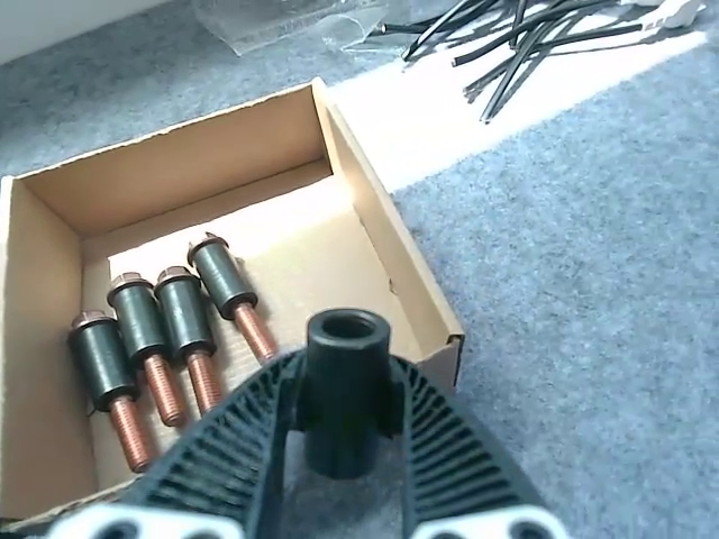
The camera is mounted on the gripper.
* **the surface at (139, 339) depth from viewpoint:** 0.21 metres
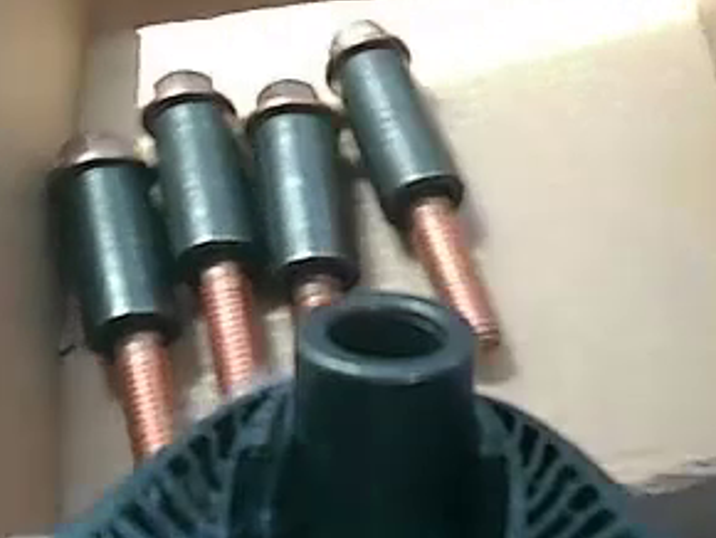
* **the box at (16, 107) depth from viewpoint:** 0.22 metres
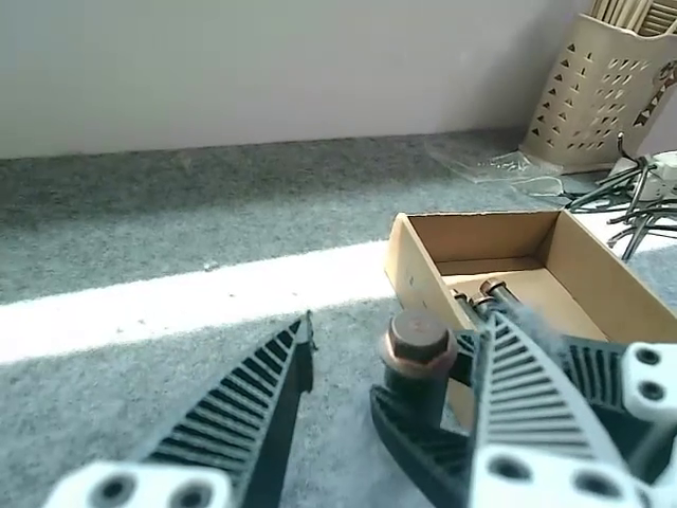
* **the surface at (263, 133) depth from viewpoint:** 0.49 metres
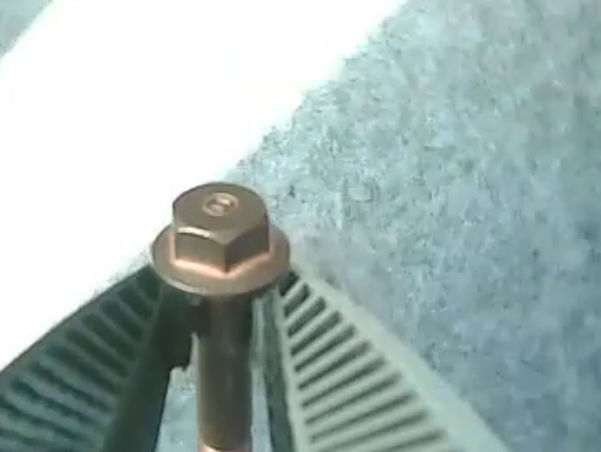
* **the bolt at (223, 243) depth from viewpoint:** 0.11 metres
